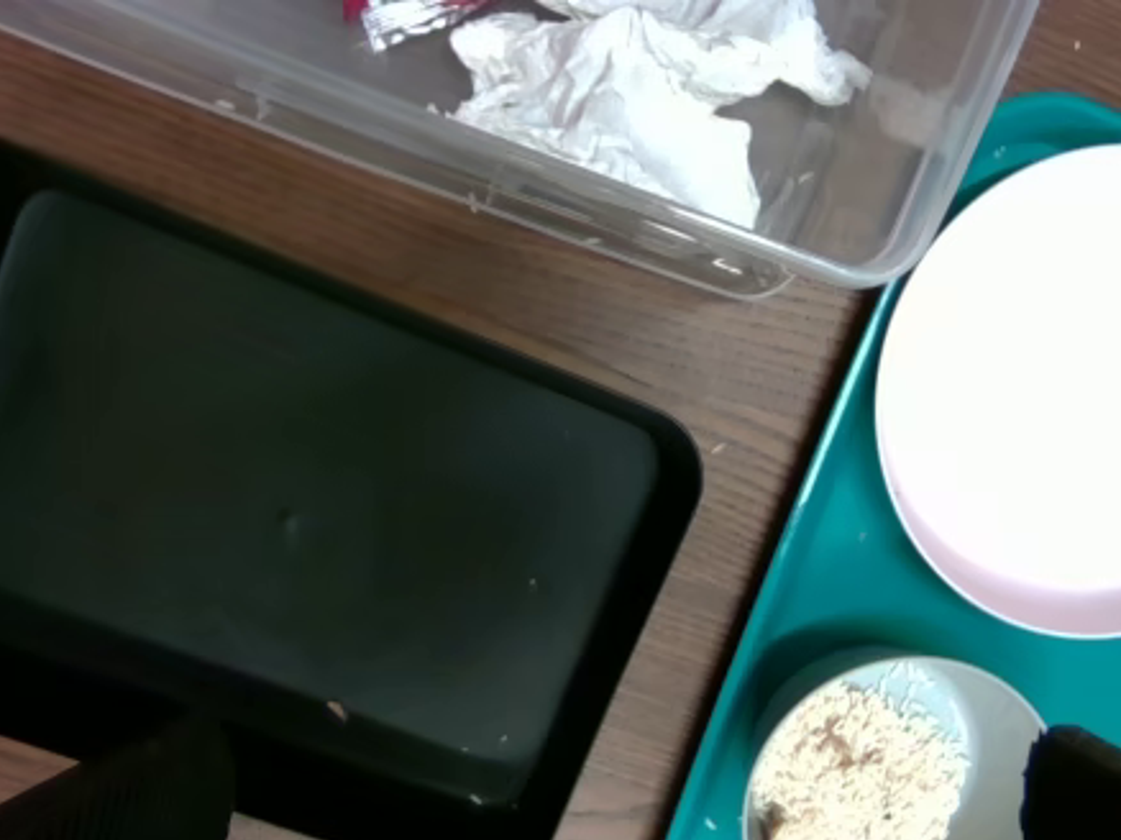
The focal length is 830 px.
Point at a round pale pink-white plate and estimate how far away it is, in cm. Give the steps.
Position in the image: (1109, 395)
Endpoints: (1109, 147), (1109, 636)
Apparent span = 636 − 147 = 489 px
Real span ≈ 18.8 cm
Depth = focal length × real span ÷ apparent span = 830 × 18.8 ÷ 489 = 31.9 cm
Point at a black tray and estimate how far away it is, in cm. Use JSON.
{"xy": [206, 490], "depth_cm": 31.1}
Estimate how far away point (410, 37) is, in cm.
29.0
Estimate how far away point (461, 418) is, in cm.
31.5
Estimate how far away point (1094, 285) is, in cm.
32.2
